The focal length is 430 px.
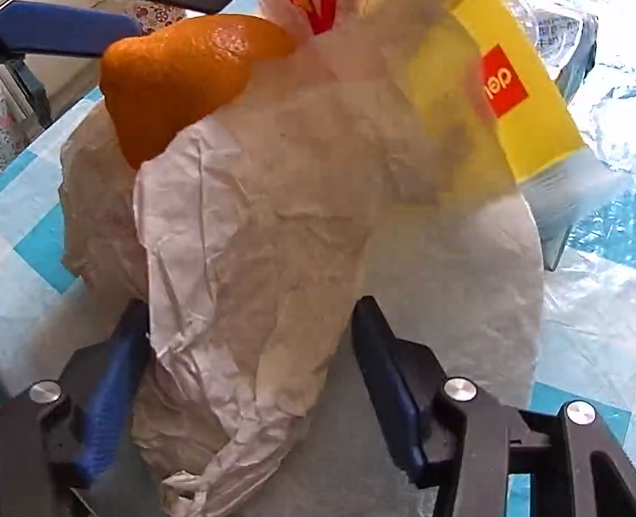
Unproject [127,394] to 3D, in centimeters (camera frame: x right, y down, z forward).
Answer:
(-4.1, 3.2, 8.7)

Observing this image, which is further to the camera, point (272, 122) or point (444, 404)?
point (272, 122)

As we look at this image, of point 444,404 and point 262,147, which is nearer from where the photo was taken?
point 444,404

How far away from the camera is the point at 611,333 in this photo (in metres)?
0.124

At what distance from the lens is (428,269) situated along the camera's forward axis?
4.26 inches

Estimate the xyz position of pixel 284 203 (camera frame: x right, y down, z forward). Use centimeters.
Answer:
(-0.8, -1.3, 10.5)

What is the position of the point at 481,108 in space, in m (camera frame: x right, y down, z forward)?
(0.040, -0.034, 0.094)

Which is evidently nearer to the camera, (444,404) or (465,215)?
(444,404)

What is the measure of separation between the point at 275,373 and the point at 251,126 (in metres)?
0.062

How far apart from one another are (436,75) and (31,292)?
187mm

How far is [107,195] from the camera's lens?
11.9cm

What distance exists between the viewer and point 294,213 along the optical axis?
0.347 ft

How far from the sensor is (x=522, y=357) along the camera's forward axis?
98 mm

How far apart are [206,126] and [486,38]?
7.4 cm

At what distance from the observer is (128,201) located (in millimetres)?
115

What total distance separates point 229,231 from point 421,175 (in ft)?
0.164

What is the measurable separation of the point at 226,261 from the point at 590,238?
13.8cm

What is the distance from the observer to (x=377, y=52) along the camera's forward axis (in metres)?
0.110

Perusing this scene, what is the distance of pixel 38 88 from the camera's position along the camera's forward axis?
754 millimetres

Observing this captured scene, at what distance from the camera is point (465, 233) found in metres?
0.104
